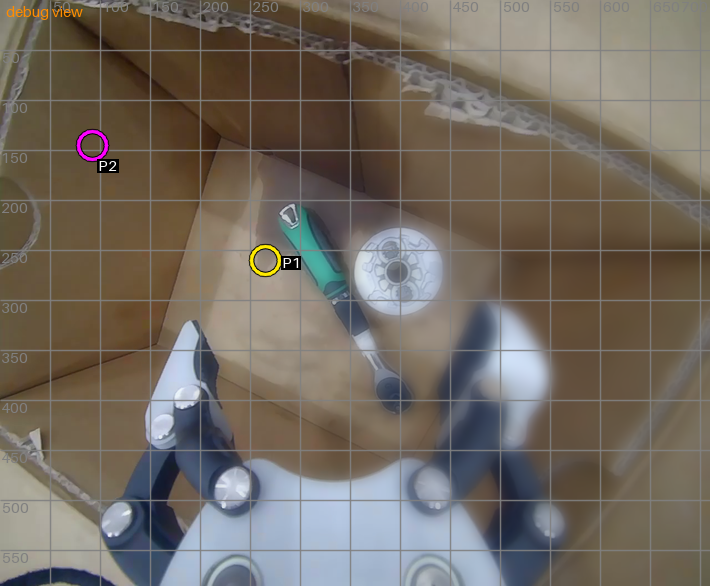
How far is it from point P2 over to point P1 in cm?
About 14.1 cm.
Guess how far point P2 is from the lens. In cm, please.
Its depth is about 14.6 cm.
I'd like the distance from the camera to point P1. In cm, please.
Depth: 25.0 cm.
